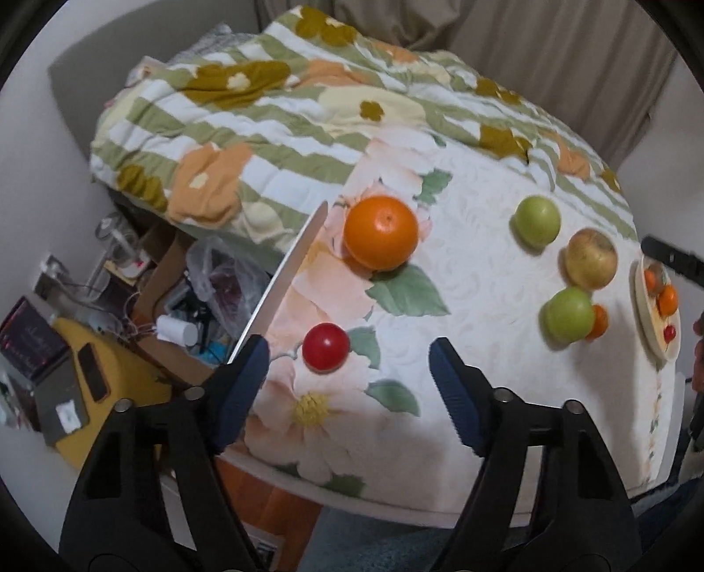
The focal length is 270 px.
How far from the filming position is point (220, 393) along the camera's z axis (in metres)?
0.074

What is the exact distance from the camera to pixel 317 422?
17.2 cm

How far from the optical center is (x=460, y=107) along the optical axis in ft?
2.099

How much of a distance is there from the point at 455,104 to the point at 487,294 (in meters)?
0.721

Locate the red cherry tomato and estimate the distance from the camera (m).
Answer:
(326, 346), 0.172 m

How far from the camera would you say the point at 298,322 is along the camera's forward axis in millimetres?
197

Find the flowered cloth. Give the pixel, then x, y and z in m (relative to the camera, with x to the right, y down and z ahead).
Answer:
[396,423], at (0.032, 0.099, 0.176)

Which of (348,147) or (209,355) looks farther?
(209,355)

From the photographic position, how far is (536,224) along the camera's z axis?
0.222 m

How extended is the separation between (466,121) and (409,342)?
2.308 ft

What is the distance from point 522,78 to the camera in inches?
32.89

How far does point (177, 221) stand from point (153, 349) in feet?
1.311

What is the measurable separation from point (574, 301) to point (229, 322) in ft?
2.159

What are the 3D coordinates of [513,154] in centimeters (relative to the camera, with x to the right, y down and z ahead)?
(43.6, -34.5, 56.7)

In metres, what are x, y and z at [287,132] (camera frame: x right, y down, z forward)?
(-0.153, -0.361, 0.557)

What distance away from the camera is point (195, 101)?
526 mm

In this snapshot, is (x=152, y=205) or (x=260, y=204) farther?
(x=152, y=205)

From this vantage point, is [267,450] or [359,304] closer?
[267,450]

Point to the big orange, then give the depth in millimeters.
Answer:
(381, 231), 187 millimeters

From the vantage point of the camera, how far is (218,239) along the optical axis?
555mm
